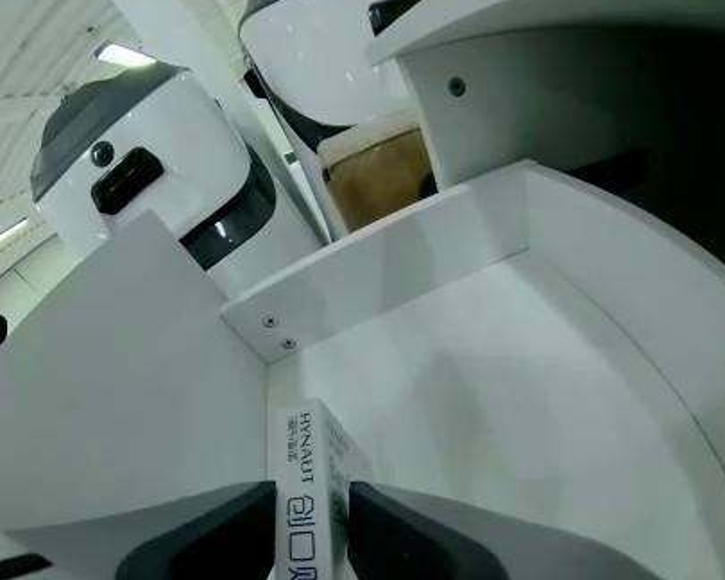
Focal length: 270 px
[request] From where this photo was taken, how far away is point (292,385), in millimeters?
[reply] Roughly 227mm from the viewpoint.
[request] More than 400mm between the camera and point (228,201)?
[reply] yep
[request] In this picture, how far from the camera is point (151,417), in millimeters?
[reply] About 108mm.
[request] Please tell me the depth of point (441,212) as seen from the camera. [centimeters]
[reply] Estimated at 21.8cm.
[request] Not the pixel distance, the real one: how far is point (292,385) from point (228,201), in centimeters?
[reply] My estimate is 49.1cm.
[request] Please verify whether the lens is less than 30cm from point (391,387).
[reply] yep
